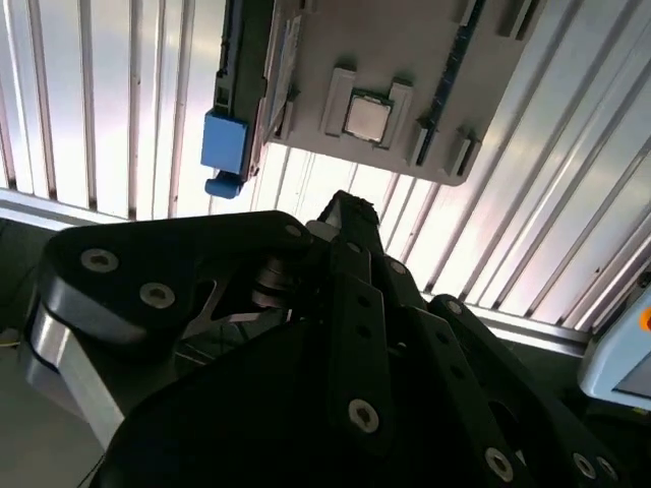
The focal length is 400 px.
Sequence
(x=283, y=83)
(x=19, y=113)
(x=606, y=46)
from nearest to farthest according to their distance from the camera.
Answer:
(x=283, y=83), (x=606, y=46), (x=19, y=113)

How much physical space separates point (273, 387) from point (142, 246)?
4.0 cm

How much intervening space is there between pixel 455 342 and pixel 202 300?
63 millimetres

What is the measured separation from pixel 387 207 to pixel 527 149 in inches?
5.25

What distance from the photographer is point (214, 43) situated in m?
0.321

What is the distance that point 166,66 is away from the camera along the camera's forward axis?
33.3cm

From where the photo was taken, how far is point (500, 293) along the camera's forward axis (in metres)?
0.439

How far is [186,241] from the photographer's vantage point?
0.301ft

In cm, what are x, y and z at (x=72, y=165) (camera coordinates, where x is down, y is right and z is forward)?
(-7.3, -24.2, 38.5)

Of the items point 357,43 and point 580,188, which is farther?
point 580,188

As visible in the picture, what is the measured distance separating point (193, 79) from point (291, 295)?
287mm

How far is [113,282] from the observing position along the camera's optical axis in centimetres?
7.2

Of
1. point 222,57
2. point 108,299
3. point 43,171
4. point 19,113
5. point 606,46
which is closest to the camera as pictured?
point 108,299

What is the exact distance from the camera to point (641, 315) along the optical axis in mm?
387

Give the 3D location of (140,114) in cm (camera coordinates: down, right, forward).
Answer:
(-11.2, -16.3, 35.5)

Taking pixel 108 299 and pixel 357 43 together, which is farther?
pixel 357 43

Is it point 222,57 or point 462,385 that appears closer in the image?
point 462,385

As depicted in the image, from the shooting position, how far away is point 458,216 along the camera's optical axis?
39.1 cm

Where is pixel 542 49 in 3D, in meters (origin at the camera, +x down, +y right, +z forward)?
(-0.149, 0.170, 0.310)

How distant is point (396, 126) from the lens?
330 mm

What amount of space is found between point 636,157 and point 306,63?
0.976 feet

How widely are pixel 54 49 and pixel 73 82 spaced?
2.7cm

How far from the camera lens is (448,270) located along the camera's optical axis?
426mm
